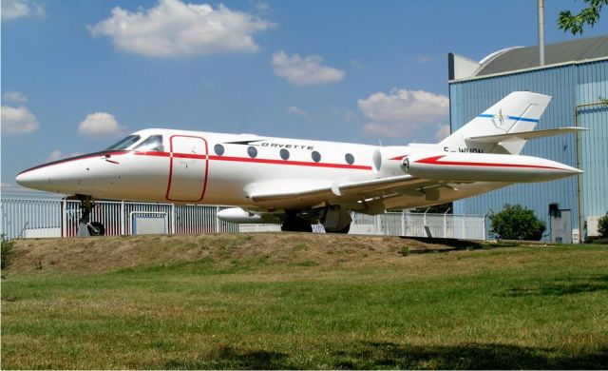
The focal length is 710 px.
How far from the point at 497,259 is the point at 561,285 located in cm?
524

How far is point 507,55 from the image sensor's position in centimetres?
5047

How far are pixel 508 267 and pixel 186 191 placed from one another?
9783mm

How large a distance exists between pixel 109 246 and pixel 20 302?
815 centimetres

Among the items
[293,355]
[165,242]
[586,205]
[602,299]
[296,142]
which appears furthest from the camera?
[586,205]

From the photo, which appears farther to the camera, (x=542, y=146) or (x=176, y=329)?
(x=542, y=146)

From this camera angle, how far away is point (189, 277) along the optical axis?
1528cm

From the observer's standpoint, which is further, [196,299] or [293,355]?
[196,299]

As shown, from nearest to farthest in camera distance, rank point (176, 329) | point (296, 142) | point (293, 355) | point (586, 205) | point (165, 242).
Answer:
point (293, 355) → point (176, 329) → point (165, 242) → point (296, 142) → point (586, 205)

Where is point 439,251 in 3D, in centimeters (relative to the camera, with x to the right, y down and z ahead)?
(365, 178, 1917)

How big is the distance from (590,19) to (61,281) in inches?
426

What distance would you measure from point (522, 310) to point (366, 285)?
140 inches

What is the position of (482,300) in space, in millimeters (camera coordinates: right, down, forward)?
(2441, 1569, 9750)

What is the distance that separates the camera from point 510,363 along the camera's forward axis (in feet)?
19.4

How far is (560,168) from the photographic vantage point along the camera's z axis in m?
14.1

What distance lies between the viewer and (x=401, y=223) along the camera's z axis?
112 ft

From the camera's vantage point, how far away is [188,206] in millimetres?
29438

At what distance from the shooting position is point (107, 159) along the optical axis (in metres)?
19.6

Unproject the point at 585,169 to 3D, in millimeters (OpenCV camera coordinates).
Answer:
(16371, -911, 41344)

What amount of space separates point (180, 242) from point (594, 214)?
30.5 metres

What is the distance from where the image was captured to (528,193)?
43906mm

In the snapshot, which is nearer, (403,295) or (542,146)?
(403,295)

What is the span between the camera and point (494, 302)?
9.57m
